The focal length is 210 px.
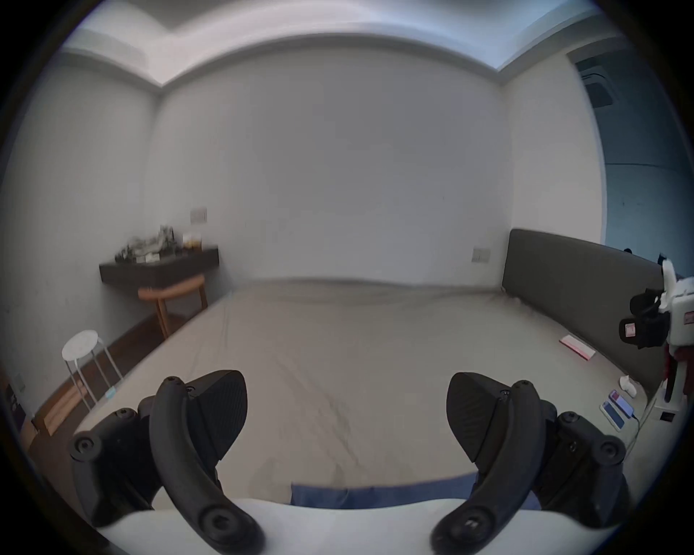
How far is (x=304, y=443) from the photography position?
0.344 metres

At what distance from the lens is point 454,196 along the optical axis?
1.257 m

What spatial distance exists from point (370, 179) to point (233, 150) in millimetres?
1026

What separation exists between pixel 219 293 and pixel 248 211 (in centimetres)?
70.4

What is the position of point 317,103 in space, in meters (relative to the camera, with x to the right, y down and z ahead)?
(-0.210, -1.209, 1.075)

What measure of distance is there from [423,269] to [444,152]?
86.6 cm

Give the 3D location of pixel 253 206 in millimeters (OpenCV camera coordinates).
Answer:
(-656, -503, 1285)

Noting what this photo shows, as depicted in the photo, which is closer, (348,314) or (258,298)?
(348,314)

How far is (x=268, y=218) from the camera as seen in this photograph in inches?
51.60

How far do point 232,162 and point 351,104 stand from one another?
0.941 m

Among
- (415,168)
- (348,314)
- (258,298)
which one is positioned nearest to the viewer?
(348,314)

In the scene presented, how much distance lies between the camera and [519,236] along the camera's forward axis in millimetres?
1166

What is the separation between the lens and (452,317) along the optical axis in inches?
37.00

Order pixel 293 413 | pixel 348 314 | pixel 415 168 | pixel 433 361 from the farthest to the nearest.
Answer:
pixel 415 168
pixel 348 314
pixel 433 361
pixel 293 413

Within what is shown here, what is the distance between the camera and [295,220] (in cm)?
131.9

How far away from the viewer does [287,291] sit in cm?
122.1

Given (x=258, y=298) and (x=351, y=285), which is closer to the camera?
(x=258, y=298)

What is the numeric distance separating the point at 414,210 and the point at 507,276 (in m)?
0.938

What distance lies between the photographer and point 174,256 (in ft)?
3.349

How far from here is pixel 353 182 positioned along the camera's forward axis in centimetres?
124.7

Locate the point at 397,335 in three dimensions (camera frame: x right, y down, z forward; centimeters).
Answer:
(20.0, 23.2, 79.3)

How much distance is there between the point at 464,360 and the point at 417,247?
90.7 cm

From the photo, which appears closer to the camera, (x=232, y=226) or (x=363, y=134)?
(x=363, y=134)
